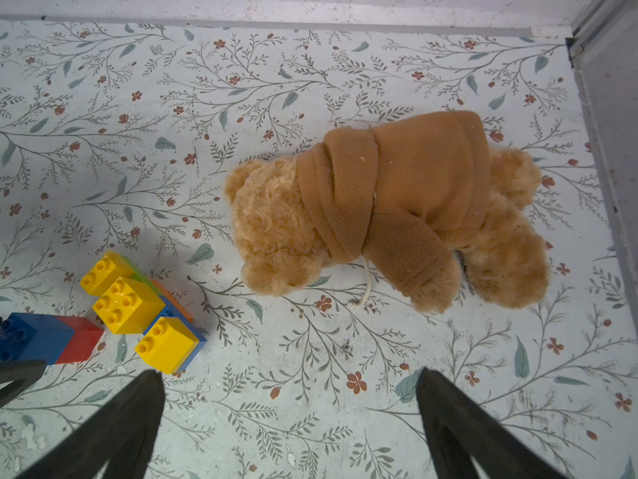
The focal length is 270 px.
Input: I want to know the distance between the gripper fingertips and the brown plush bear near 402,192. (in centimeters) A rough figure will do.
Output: 16
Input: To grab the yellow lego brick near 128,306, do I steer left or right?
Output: left
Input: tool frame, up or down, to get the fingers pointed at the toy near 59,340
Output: down
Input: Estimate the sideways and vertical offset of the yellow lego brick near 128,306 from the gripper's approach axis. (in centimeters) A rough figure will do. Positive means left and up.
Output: (+13, -6)
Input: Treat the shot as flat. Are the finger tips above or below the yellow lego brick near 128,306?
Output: below
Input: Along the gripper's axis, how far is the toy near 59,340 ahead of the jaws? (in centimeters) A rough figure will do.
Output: 12
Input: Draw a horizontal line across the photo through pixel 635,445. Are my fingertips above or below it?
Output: above
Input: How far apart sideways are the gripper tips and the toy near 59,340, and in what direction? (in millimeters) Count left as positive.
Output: +217
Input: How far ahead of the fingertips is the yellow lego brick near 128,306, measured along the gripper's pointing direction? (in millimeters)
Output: 108
